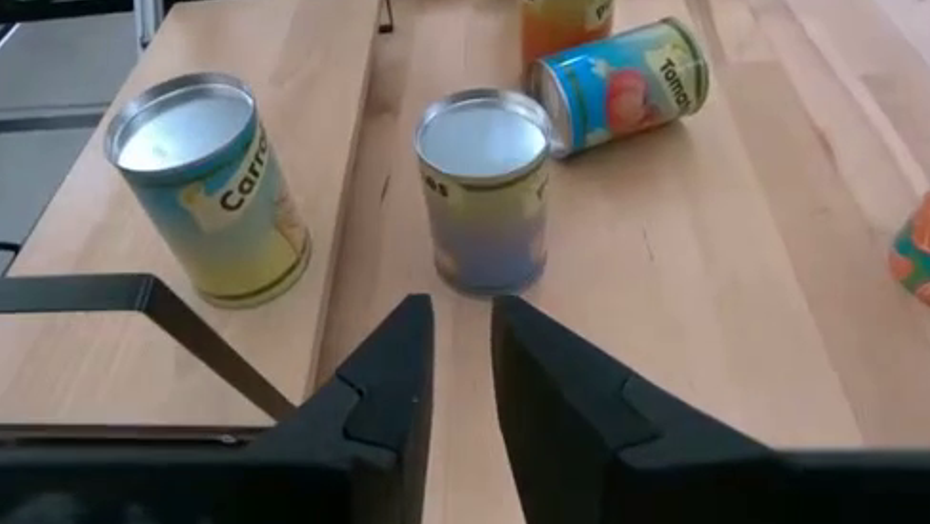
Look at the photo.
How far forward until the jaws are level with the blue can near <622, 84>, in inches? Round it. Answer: 11 in.
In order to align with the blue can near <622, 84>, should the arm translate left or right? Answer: Right.
